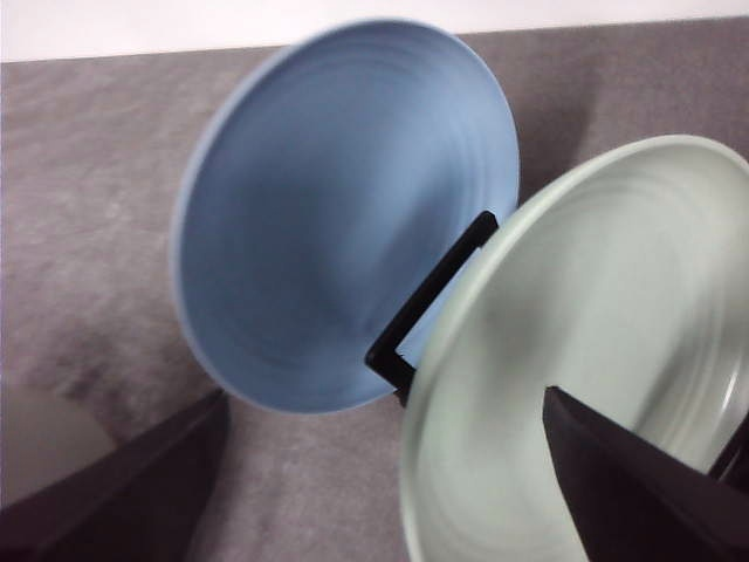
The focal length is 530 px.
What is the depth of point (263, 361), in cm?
26.1
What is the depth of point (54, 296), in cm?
49.0
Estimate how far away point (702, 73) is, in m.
0.362
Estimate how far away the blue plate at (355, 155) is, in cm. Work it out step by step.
Real span ~ 18.9 cm
Edge pixels: (217, 381), (450, 35)
Span in the image = sqrt((450 - 217)**2 + (381 - 35)**2) = 417 px
Distance from the camera = focal length * real span / span in the image = 530 * 18.9 / 417 = 24.0 cm
